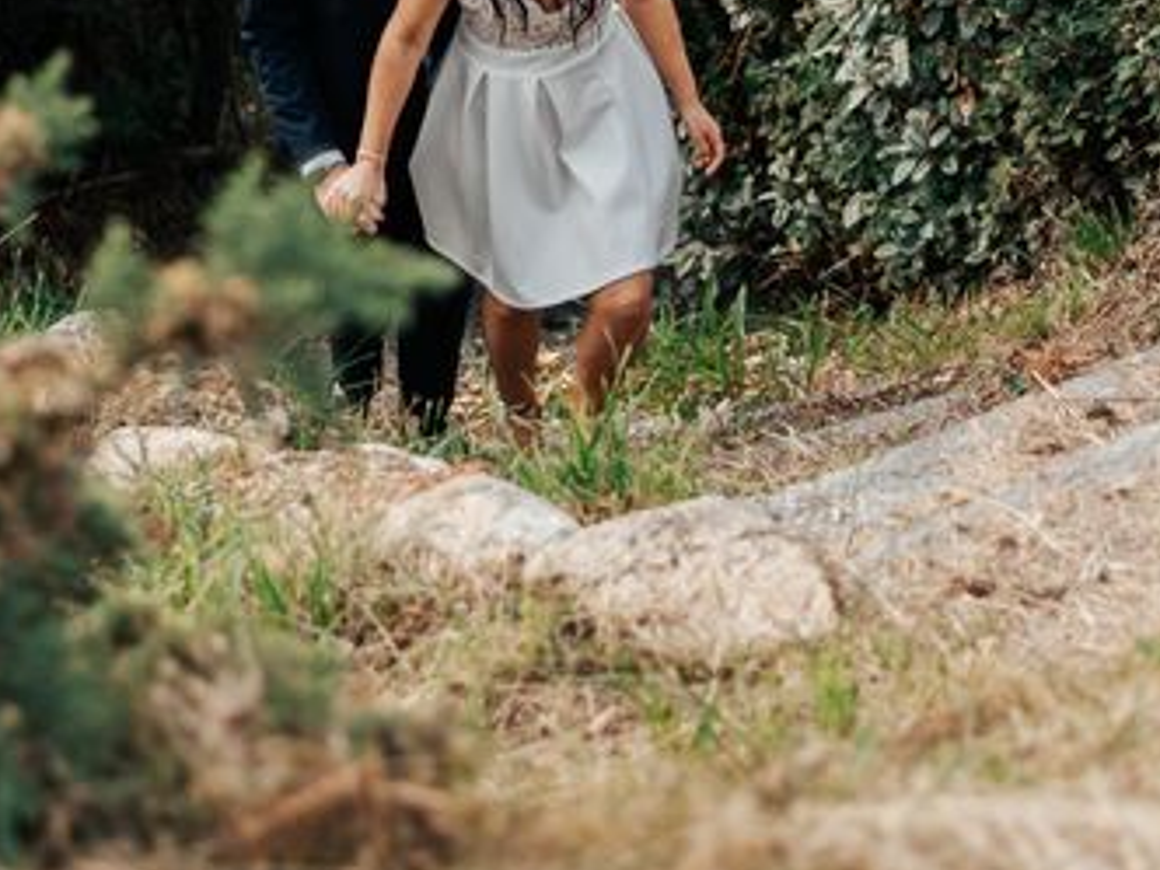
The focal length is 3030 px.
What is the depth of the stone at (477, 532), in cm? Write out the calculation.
Edge pixels: (375, 537), (578, 524)
Actual span ≈ 32.6 cm
Apparent span = sqrt((578 - 375)^2 + (537 - 524)^2) = 203 px
Distance from the camera = focal length * actual span / apparent span = 3030 * 32.6 / 203 = 486.6 cm
